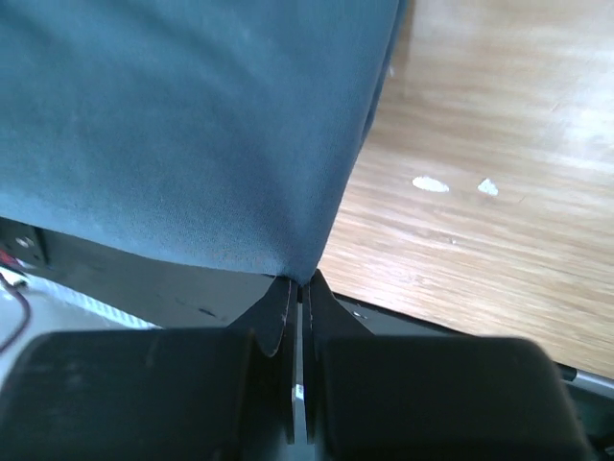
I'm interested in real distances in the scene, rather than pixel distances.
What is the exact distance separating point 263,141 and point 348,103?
0.139 ft

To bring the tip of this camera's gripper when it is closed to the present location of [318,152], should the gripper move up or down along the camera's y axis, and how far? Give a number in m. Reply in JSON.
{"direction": "up", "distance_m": 0.053}

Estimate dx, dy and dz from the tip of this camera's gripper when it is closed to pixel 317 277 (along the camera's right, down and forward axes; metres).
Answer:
(0.006, -0.002, -0.021)

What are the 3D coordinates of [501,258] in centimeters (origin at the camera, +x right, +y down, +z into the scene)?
(10.6, 1.6, 20.5)

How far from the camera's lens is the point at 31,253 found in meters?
0.384

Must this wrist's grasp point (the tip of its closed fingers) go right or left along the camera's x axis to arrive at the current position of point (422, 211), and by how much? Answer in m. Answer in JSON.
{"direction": "right", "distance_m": 0.066}

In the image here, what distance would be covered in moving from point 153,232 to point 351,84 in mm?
110

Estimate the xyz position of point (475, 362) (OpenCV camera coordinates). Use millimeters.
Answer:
(15, 12, 33)

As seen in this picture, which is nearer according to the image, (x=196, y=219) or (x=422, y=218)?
(x=196, y=219)

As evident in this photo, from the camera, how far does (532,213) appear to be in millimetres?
187

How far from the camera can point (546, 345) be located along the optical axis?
22.0cm

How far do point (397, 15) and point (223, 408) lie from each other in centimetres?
18.0

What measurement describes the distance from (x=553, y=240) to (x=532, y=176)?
0.122 ft

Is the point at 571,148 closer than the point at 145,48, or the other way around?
the point at 571,148

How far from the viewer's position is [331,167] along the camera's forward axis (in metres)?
0.168

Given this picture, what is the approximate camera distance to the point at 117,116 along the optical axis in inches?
7.25

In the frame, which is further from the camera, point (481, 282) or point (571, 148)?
point (481, 282)

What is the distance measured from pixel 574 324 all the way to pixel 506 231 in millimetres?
69

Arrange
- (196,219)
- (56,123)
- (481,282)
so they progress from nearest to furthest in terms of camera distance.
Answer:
(196,219) < (56,123) < (481,282)

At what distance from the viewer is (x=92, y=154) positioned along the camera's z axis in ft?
0.587

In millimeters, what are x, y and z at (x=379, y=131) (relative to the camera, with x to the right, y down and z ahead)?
(37, -52, 197)

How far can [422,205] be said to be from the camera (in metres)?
0.208

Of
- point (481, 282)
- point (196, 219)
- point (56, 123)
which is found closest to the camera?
point (196, 219)

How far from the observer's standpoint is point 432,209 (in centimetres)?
20.7

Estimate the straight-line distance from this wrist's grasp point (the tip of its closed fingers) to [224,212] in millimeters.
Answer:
43

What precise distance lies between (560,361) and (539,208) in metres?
0.103

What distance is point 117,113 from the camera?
0.607 feet
